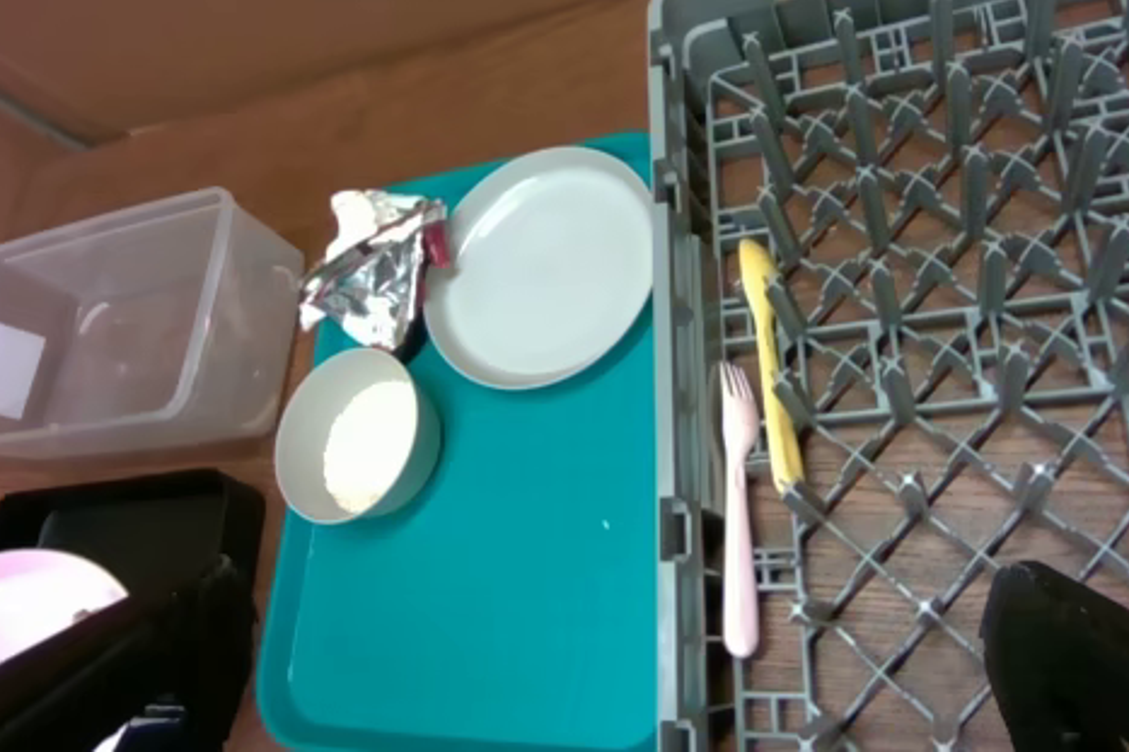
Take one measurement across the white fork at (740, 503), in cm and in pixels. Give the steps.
Real span ≈ 15.4 cm
Edges: (738, 368), (743, 656)
Span in pixels = √((743 − 738)² + (656 − 368)²) = 288 px
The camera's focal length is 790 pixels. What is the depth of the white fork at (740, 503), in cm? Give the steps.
Depth = focal length × real span / span in pixels = 790 × 15.4 / 288 = 42.2 cm
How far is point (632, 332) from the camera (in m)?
0.52
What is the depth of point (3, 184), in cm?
90.7
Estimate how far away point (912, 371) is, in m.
0.44
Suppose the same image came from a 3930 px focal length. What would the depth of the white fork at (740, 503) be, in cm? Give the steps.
Depth = focal length × real span / span in pixels = 3930 × 15.4 / 288 = 210.1 cm
